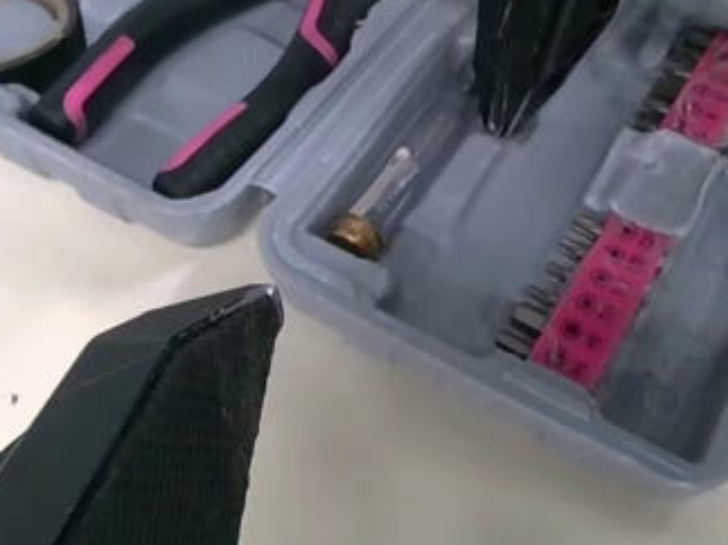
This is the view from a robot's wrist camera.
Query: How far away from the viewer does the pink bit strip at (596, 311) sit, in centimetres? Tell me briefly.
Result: In this image, the depth of the pink bit strip at (596, 311) is roughly 20.4 centimetres.
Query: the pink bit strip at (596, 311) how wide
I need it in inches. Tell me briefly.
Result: The pink bit strip at (596, 311) is roughly 0.6 inches across.
